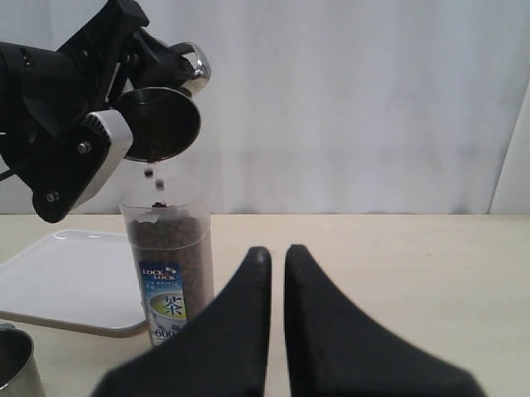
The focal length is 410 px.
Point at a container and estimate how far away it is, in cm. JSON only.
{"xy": [170, 237], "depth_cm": 35.4}
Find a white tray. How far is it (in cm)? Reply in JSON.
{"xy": [72, 280], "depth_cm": 55.6}
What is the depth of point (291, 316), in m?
0.096
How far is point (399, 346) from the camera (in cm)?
6.6
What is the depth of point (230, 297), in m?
0.085
